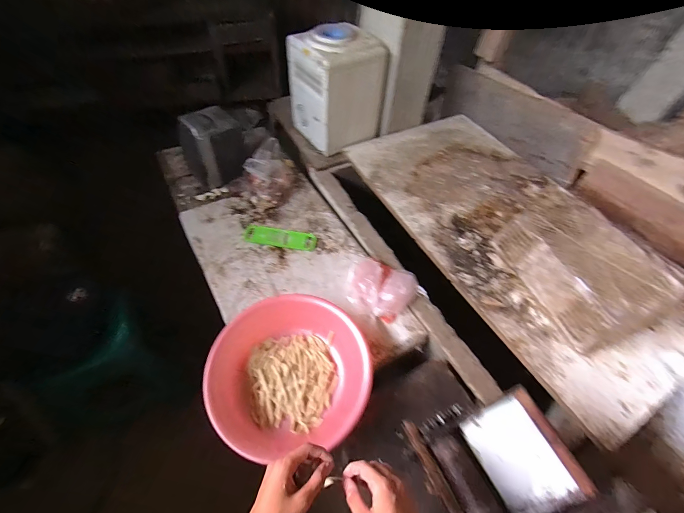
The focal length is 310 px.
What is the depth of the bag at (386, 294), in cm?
106.6
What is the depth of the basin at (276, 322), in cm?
87.0
